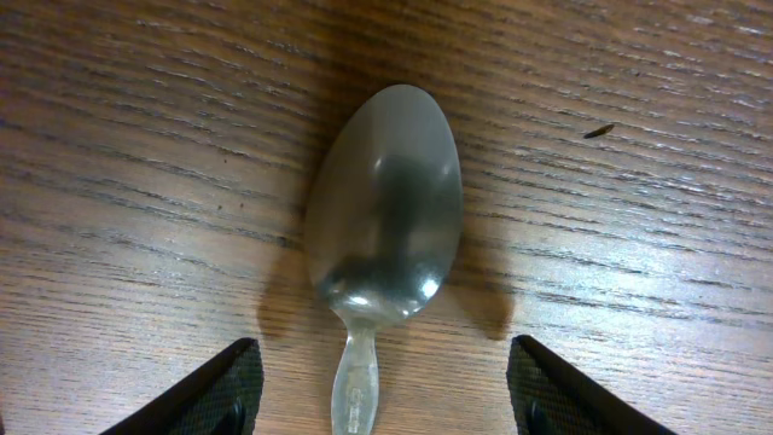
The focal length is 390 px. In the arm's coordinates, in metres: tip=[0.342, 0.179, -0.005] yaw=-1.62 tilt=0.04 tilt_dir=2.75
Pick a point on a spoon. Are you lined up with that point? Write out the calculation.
Spoon: pixel (384, 201)
Going straight down, the gripper lands at: (384, 357)
Gap right in the picture: about 0.000 m
Gap up in the picture: about 0.044 m
Picture right, in the arm's axes = (cos(yaw), sin(yaw)) = (cos(-1.62), sin(-1.62)) = (-0.049, -0.999)
Picture up, in the arm's axes = (-sin(yaw), cos(yaw)) = (0.999, -0.049)
Move = gap right * picture right + gap up * picture up = 0.000 * (-0.049, -0.999) + 0.044 * (0.999, -0.049) = (0.044, -0.002) m
Target = tip + move = (0.342, 0.179) + (0.044, -0.002) = (0.386, 0.177) m
Length of the move = sqrt(0.044^2 + (-0.002)^2) = 0.044 m
Lined up (within 0.02 m)? 0.044 >= 0.02, so no
